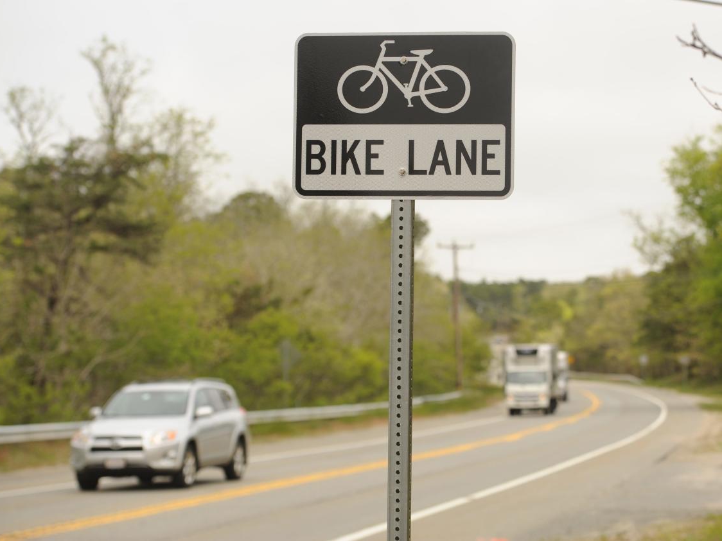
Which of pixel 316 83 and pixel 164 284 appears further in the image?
pixel 164 284

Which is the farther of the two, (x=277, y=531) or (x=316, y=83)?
(x=277, y=531)

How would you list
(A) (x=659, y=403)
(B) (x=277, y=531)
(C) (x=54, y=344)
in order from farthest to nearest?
(A) (x=659, y=403)
(C) (x=54, y=344)
(B) (x=277, y=531)

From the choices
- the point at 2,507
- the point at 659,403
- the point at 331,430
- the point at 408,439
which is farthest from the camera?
the point at 659,403

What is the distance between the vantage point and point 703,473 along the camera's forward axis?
67.3 feet

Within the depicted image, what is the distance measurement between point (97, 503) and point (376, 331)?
42.2 metres

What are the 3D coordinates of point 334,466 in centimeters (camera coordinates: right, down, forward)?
(-54, 399, 2252)

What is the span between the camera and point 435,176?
3937mm

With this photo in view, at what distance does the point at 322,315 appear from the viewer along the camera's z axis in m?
47.8

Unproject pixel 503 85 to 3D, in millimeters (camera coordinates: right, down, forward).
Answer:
(515, -666, 3974)

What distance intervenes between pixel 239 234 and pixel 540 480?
142 feet

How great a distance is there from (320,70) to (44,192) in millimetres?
27199

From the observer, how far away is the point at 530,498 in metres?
16.3

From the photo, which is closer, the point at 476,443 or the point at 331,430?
the point at 476,443

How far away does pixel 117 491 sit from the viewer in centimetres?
1729

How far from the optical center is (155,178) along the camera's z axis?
39.2 meters

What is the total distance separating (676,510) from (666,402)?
49.1 metres

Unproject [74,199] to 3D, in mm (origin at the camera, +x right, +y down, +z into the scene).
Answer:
(-7910, -1971, 30622)

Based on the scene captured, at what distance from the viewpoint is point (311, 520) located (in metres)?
13.7

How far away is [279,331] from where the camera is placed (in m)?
40.3

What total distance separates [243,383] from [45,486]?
19.8 m

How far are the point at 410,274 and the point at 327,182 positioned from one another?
1.76ft

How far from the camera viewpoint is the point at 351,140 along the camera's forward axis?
13.2ft
